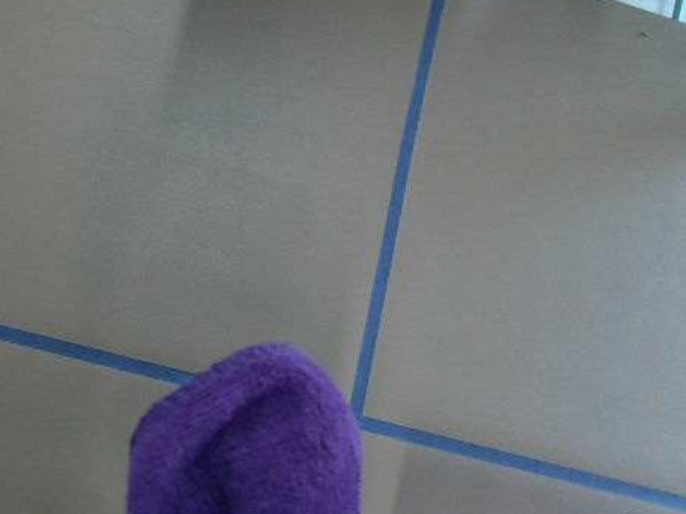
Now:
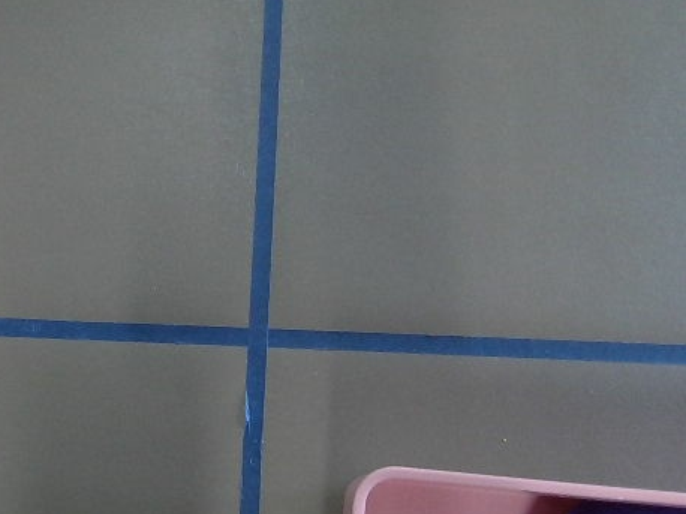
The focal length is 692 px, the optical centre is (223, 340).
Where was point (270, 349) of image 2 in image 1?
[361, 431]
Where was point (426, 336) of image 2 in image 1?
[471, 444]
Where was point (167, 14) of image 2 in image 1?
[323, 166]
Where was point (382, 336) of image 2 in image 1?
[441, 438]
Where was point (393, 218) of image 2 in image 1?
[460, 353]
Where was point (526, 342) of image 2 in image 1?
[537, 461]
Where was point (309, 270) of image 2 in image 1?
[397, 379]
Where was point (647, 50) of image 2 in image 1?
[640, 275]
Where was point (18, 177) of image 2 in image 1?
[193, 261]
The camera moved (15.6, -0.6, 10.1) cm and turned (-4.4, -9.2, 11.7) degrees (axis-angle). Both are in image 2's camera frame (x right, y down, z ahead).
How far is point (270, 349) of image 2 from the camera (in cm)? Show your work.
Match in image 1: (361, 431)
Lens distortion: small
With the camera's turn undone = (361, 431) rotated by (4.4, 9.2, -11.7) degrees = (491, 338)
Parallax in x = 491 - 270 = 221 px
Pixels from centre = 491 - 223 = 268 px
Depth = (focal length × move right - pixels from centre × move ahead) / parallax = (692 × 15.6 - 268 × 10.1) / 221 = (10795.2 - 2706.8) / 221 = 8088.4 / 221 = 36.6 cm
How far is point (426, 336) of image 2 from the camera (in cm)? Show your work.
Match in image 1: (471, 444)
Lens distortion: small
With the camera's turn undone = (471, 444) rotated by (4.4, 9.2, -11.7) degrees = (615, 329)
Parallax in x = 615 - 426 = 189 px
Pixels from centre = 615 - 223 = 392 px
Depth = (focal length × move right - pixels from centre × move ahead) / parallax = (692 × 15.6 - 392 × 10.1) / 189 = (10795.2 - 3959.2) / 189 = 6836 / 189 = 36.2 cm
